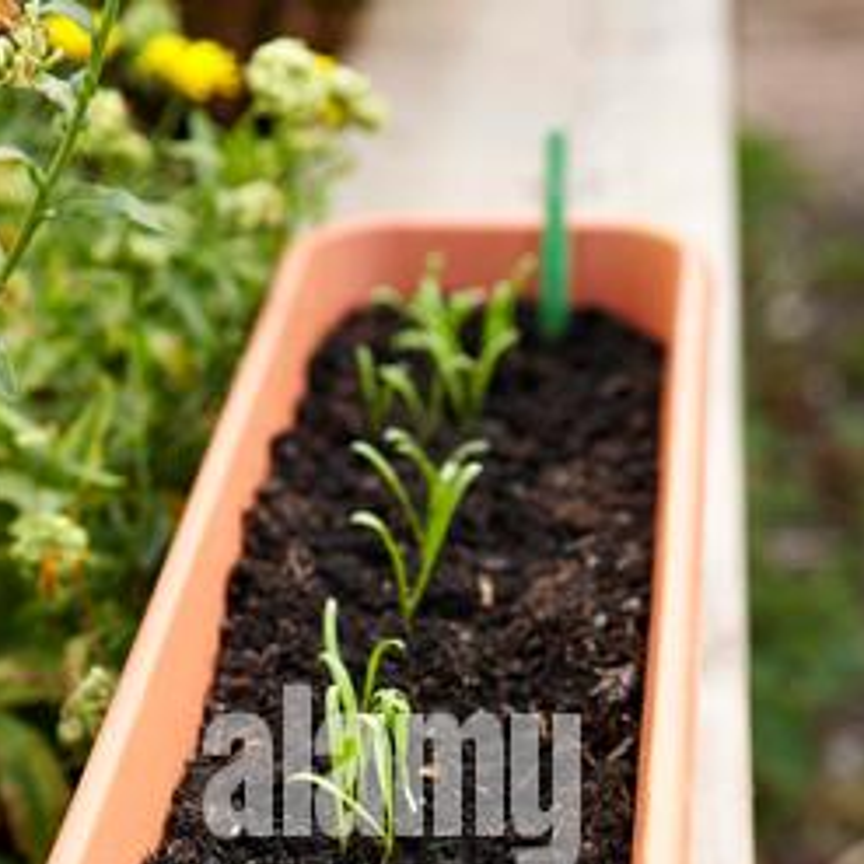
| the green plant marker depth value (metres) | 1.6 |
| distant one of the surface at <785, 792>, the surface at <438, 568> | surface at <785, 792> |
| viewer distance to the surface at <631, 442> (metres) | 1.5 |
| the surface at <438, 568> / the green plant marker located at <554, 243> distance (metres) | 0.2 |
| 3D dist the surface at <369, 827> to the surface at <631, 442> (metres) | 0.3 |
| lens-to-surface at <369, 827> distance (metres) | 1.2 |
